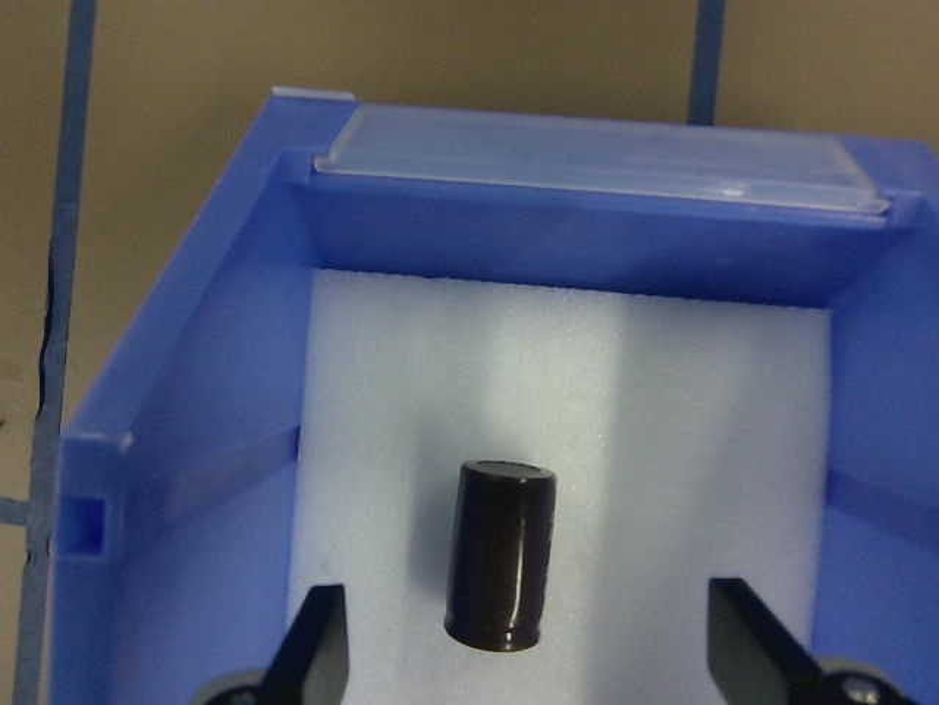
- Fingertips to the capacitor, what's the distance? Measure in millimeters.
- around 32 millimetres
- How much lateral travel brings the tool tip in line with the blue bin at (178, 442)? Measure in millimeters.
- 76 millimetres to the left
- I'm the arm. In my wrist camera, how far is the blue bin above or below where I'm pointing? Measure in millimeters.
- 40 millimetres up
